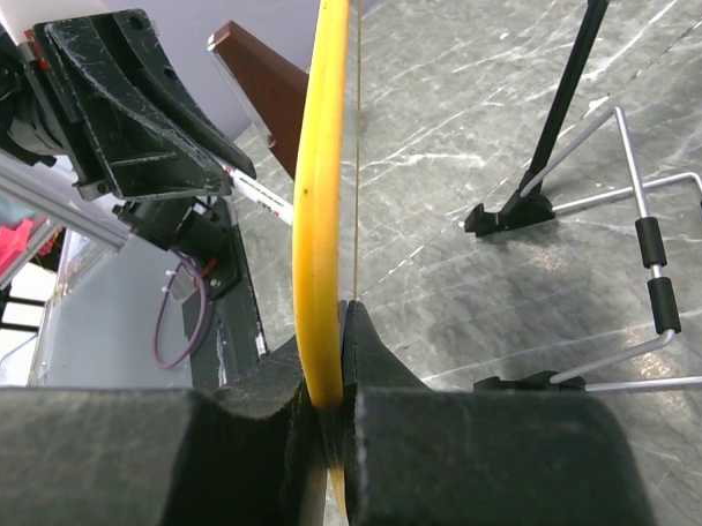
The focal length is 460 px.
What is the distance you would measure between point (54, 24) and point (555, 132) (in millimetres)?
343

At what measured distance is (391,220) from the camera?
19.53 inches

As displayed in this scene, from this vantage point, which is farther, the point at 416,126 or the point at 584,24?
the point at 416,126

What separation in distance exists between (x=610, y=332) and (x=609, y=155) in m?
0.16

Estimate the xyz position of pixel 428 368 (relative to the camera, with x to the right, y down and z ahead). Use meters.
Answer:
(0.066, 0.090, 0.386)

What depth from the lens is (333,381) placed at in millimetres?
82

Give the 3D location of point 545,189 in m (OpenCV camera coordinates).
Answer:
(0.172, -0.065, 0.397)

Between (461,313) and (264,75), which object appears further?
(264,75)

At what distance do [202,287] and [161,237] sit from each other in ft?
0.30

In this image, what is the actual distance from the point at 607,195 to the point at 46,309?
1126 millimetres

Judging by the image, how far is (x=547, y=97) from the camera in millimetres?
444

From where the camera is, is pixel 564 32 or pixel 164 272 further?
pixel 164 272

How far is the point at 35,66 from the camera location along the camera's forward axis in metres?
0.24

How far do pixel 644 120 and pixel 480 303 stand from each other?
205 millimetres

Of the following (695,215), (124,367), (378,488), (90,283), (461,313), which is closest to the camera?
(378,488)

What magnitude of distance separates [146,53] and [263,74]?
292 millimetres

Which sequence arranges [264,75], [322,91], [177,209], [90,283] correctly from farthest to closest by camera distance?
[90,283] → [177,209] → [264,75] → [322,91]

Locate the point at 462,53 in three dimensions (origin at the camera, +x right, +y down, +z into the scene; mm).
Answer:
(139, -262, 558)

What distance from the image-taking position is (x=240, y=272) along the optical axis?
62.0 cm

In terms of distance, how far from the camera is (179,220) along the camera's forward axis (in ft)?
1.98

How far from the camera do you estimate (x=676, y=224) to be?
0.32 meters

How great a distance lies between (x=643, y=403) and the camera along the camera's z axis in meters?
0.28

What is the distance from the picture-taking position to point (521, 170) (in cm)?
42.3
